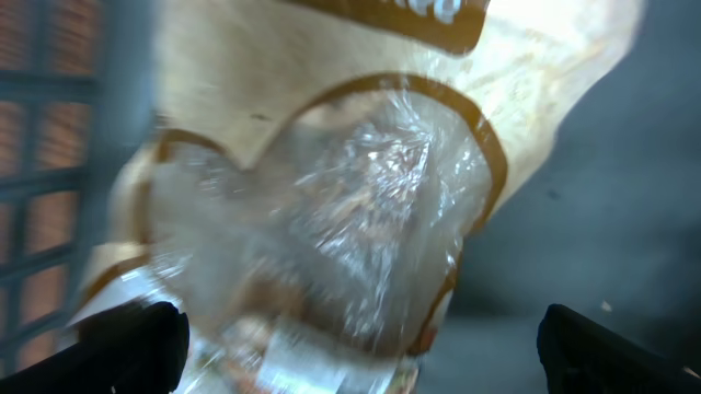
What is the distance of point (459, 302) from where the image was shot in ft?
0.473

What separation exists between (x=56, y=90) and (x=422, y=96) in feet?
0.401

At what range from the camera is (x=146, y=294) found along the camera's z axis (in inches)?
5.72

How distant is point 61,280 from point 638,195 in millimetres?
229

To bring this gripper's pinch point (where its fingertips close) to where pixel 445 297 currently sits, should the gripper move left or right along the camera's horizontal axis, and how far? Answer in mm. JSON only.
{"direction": "right", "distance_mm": 37}

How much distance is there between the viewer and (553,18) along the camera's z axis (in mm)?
103

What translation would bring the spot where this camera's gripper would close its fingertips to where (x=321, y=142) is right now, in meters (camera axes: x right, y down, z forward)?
(-0.009, -0.053, 0.027)

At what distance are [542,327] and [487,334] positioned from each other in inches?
2.25

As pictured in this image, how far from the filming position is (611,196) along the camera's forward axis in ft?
0.401

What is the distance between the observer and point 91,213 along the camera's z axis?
0.489ft

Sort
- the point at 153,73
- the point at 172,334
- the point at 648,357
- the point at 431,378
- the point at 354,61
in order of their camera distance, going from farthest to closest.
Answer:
the point at 431,378
the point at 153,73
the point at 354,61
the point at 172,334
the point at 648,357

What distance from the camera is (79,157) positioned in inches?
5.31

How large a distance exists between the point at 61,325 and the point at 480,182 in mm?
194

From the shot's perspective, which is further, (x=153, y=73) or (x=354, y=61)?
(x=153, y=73)

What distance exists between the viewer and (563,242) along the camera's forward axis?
0.130 m

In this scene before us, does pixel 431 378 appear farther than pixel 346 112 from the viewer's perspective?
Yes

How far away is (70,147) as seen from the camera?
0.131m

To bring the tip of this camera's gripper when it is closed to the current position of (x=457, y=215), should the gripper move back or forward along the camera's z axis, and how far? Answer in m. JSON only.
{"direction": "forward", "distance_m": 0.031}

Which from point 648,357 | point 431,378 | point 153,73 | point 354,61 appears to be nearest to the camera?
point 648,357

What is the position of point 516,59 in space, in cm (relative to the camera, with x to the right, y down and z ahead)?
(5.0, -4.2, 10.7)

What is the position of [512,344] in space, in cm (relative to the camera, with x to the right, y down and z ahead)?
(6.6, 6.0, 14.6)

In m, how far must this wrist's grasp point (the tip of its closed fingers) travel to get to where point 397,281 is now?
0.039

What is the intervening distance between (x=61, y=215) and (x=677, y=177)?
0.224 meters

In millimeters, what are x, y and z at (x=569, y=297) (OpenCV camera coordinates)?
(84, 38, 136)

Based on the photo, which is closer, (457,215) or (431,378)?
(457,215)

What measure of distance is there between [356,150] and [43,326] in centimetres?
15.8

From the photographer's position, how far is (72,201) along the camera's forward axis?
0.141m
